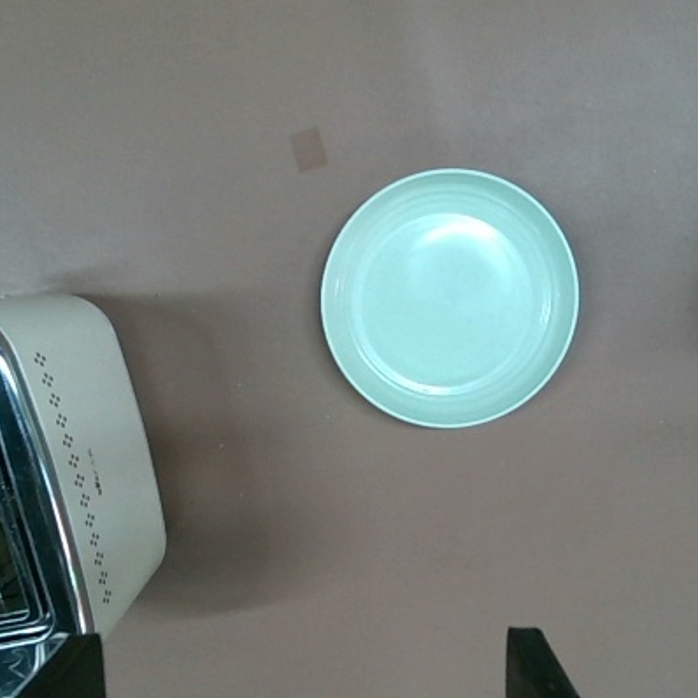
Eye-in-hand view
Operator: To turn away from the toaster, should the wrist camera pan left or right?
Robot: right
Operator: Is the toaster in the direction the gripper goes when it moves left in the camera image?
Robot: yes
